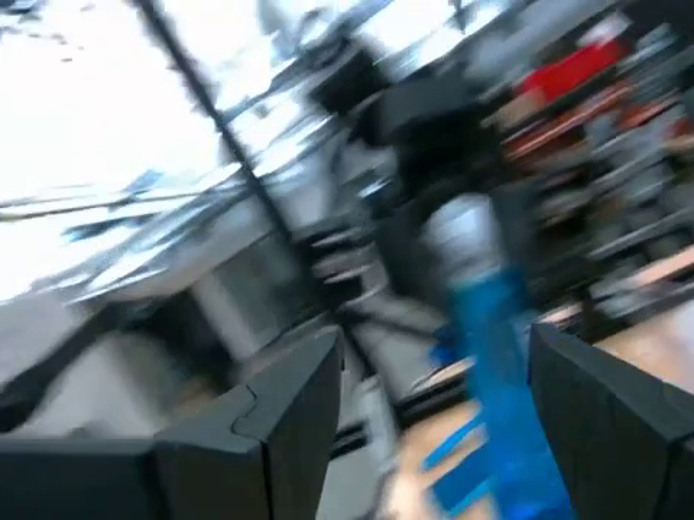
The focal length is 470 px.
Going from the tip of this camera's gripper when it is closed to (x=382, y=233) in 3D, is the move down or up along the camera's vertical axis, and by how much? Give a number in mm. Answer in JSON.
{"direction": "up", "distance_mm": 35}

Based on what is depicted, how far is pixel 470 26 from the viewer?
434.5 cm

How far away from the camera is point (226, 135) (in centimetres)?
75.7

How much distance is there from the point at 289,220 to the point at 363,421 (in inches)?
15.83

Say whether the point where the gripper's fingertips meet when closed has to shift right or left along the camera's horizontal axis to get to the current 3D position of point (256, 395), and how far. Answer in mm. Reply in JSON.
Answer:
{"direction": "left", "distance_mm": 33}

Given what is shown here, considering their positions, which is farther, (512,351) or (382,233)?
(382,233)

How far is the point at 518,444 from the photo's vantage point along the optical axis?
18.6 cm

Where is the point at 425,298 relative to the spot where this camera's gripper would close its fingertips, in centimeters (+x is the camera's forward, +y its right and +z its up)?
(15.4, 2.5, -0.2)

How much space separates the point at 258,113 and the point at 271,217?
12.921 feet

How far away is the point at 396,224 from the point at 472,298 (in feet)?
0.233

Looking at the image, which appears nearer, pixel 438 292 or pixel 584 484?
pixel 584 484

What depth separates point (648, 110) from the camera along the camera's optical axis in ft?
6.581

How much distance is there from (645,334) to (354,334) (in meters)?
0.439

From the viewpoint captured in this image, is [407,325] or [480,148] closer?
[480,148]

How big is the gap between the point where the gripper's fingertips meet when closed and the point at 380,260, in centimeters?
17.9

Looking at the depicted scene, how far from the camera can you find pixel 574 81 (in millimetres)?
2037

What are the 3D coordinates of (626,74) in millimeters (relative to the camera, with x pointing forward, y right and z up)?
(1987, 1254, 834)

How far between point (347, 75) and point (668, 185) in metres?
2.251

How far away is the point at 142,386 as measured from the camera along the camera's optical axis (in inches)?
104.98

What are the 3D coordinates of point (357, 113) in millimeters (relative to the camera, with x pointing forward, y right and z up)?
(313, 8, 98)

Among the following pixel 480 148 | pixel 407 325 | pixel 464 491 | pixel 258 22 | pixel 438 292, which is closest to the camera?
pixel 438 292

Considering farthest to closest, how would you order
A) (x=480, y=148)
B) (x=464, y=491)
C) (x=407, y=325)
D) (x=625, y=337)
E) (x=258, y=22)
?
(x=258, y=22)
(x=407, y=325)
(x=625, y=337)
(x=464, y=491)
(x=480, y=148)

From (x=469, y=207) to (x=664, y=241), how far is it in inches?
88.34

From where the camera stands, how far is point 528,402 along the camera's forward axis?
19.1cm

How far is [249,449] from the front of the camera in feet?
0.185

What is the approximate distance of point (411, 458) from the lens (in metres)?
0.692

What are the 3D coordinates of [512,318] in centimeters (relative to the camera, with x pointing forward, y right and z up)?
(21.2, 7.7, -2.7)
